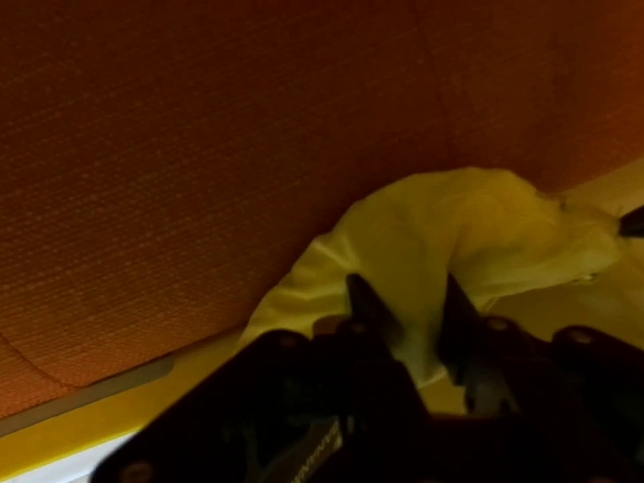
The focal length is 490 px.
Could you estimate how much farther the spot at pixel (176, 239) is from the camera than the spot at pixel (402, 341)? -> 0.029 meters.
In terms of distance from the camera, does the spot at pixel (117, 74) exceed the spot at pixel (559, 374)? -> Yes.
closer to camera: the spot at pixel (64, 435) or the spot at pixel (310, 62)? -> The spot at pixel (310, 62).
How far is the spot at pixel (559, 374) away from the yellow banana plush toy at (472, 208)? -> 0.070 meters.
